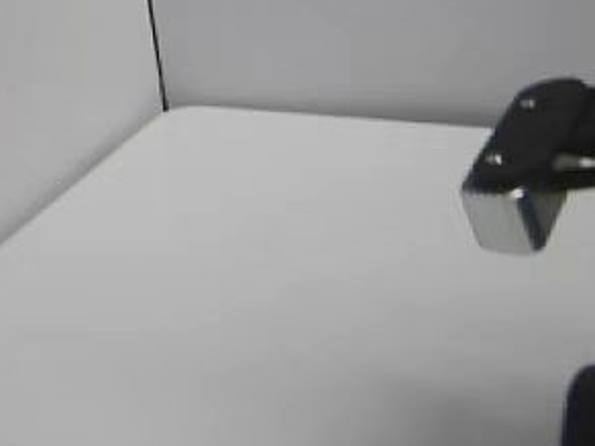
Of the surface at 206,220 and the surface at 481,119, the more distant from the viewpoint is the surface at 481,119.
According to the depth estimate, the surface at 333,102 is 81.0 centimetres from the camera.
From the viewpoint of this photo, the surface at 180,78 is 85.3 centimetres away.
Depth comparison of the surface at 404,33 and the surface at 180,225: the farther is the surface at 404,33.
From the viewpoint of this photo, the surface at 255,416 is 47.3 centimetres away.
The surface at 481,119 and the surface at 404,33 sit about 8.8 centimetres from each other.
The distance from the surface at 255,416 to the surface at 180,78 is 44.4 centimetres.
